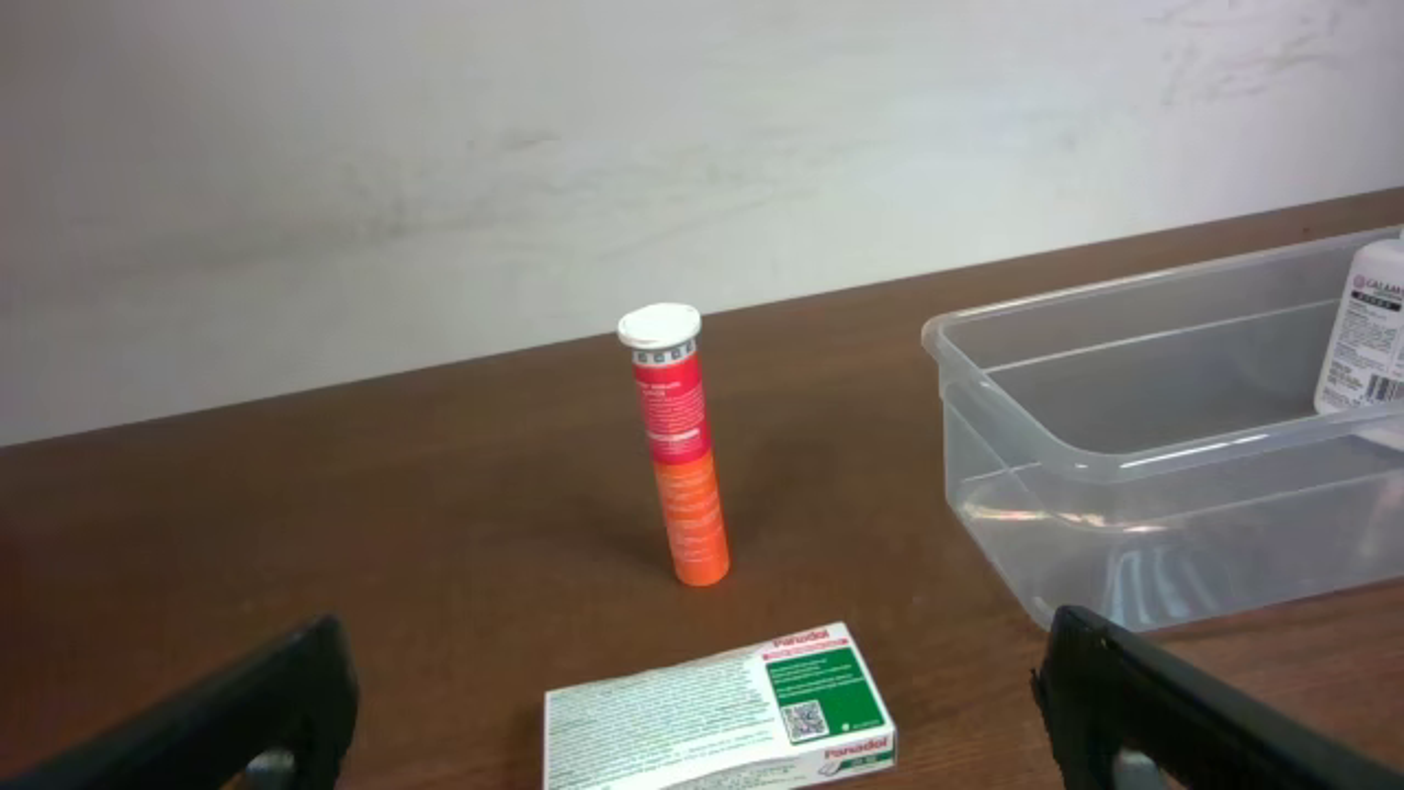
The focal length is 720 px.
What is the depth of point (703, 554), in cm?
33.9
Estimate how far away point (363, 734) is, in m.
0.30
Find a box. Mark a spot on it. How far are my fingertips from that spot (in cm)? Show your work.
Where the fingertips would meet: pixel (697, 649), depth ≈ 9.5 cm
Box: pixel (1168, 501), depth ≈ 24.2 cm
Forward = object depth - fingertip depth = 24.2 - 9.5 = 14.7 cm
Right of the fingertips ≈ 16.0 cm
Down from the fingertips ≈ 0.2 cm
Straight-line distance = sqrt(forward^2 + right^2 + down^2) = sqrt(14.7^2 + 16.0^2 + 0.2^2) = 21.7 cm
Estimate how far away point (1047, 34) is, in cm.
57.3
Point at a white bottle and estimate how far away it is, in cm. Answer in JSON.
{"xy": [1363, 371], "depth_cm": 35.7}
